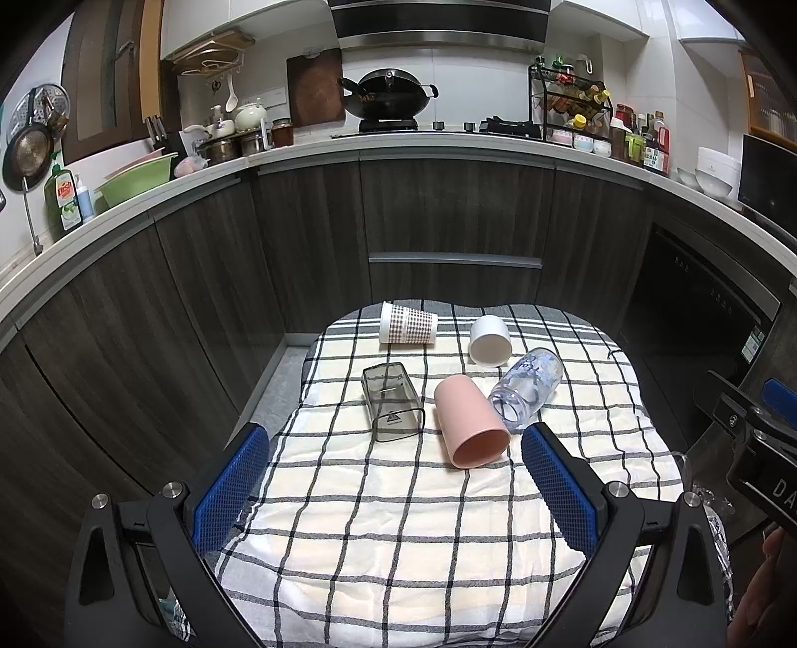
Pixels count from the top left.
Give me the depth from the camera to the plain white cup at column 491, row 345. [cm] 45.6
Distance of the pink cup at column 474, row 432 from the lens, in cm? 30.7
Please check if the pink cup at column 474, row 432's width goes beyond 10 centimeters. No
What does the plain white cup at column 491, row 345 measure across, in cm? 6.3
